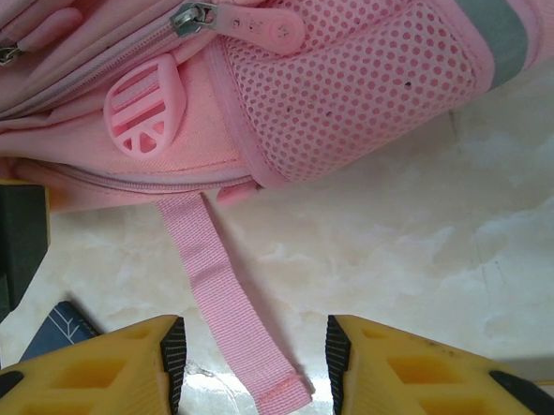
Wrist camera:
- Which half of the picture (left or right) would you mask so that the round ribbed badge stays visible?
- Right.
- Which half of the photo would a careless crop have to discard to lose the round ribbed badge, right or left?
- Left.
